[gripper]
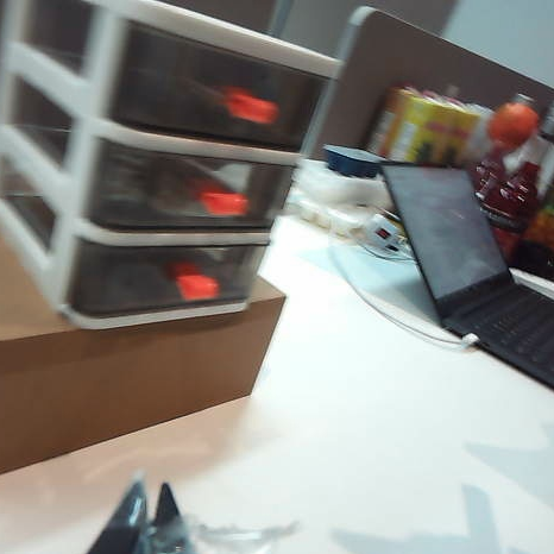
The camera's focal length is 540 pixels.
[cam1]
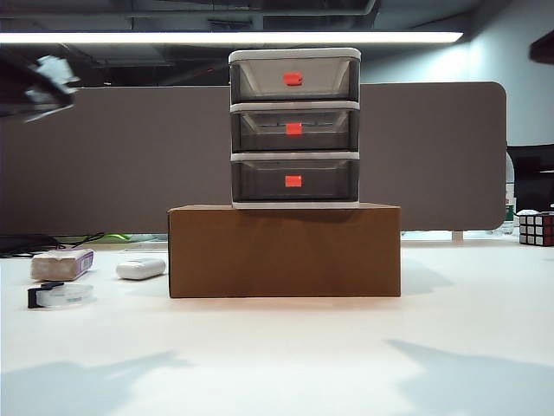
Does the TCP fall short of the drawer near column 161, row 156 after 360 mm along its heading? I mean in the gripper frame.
nope
